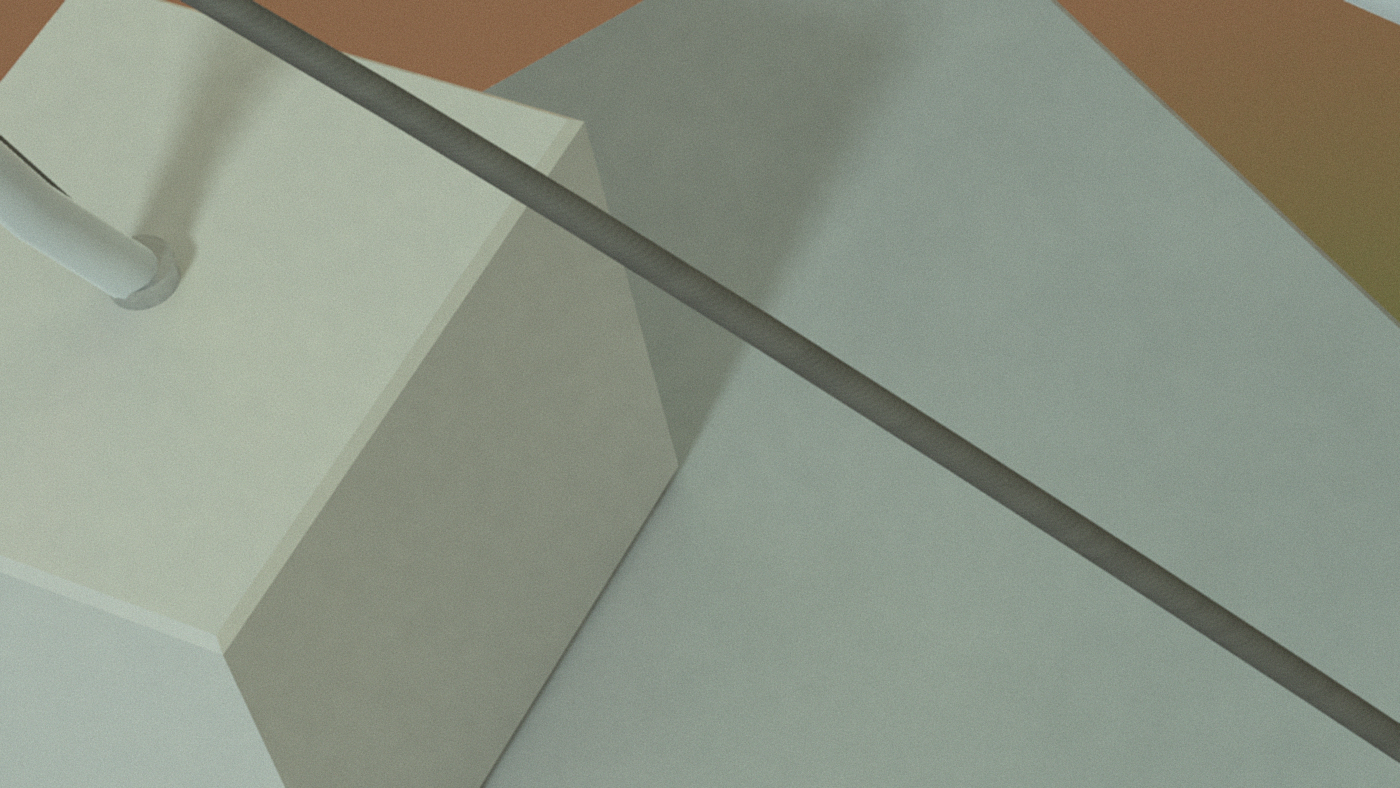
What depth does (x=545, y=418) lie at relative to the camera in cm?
68.0

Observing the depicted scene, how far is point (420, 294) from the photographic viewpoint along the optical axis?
2.090 feet

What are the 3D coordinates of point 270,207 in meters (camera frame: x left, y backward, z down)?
(0.078, -0.656, -0.034)

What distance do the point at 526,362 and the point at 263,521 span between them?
0.074 meters

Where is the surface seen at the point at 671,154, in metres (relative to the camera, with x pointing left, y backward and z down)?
(0.006, -0.797, -0.053)

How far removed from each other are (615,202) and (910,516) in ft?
0.365

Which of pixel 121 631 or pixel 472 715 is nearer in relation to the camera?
pixel 121 631

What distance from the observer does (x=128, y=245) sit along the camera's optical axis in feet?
2.089

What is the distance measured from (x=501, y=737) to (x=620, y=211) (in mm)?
139

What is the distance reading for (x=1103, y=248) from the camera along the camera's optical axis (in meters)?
0.761

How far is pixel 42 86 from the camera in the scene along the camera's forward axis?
2.247 feet

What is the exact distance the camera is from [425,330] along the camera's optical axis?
24.88 inches

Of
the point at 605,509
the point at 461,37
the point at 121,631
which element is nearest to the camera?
the point at 121,631

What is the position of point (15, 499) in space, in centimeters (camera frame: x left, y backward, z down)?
(11.8, -62.3, 1.8)

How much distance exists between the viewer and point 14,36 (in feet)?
6.330

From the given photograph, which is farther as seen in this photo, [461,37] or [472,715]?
[461,37]

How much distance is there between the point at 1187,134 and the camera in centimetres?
77.7

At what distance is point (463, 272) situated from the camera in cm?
63.9

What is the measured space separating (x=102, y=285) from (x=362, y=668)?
3.22 inches

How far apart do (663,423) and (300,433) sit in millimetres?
123

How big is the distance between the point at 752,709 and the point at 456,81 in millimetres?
1181

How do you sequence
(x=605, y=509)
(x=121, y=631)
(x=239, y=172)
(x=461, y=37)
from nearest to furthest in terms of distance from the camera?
(x=121, y=631) → (x=239, y=172) → (x=605, y=509) → (x=461, y=37)

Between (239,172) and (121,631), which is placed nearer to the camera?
(121,631)
